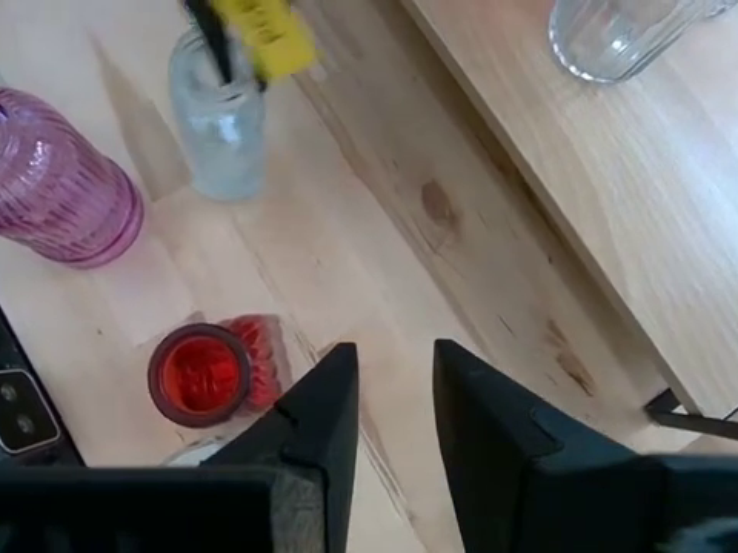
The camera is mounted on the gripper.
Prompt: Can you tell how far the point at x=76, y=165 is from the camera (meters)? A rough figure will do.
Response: 0.22m

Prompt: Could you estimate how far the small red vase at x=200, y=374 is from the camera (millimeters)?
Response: 182mm

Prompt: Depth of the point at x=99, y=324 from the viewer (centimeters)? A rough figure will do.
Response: 28cm

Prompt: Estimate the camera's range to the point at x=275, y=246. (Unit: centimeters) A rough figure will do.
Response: 30cm

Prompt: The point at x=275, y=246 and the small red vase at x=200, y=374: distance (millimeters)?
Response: 129mm

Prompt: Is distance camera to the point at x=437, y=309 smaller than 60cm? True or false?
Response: true

